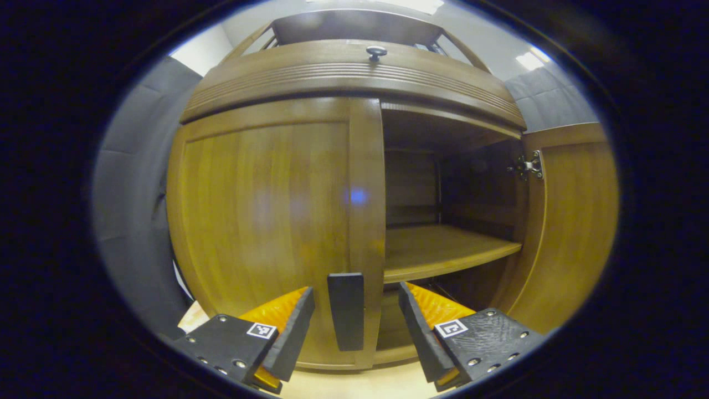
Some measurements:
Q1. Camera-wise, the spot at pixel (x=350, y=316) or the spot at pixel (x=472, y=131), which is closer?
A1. spot at pixel (x=350, y=316)

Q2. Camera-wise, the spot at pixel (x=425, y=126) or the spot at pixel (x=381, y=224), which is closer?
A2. spot at pixel (x=381, y=224)

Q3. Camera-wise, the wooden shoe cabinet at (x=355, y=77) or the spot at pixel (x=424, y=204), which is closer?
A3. wooden shoe cabinet at (x=355, y=77)

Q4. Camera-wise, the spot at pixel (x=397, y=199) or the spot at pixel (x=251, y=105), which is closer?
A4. spot at pixel (x=251, y=105)

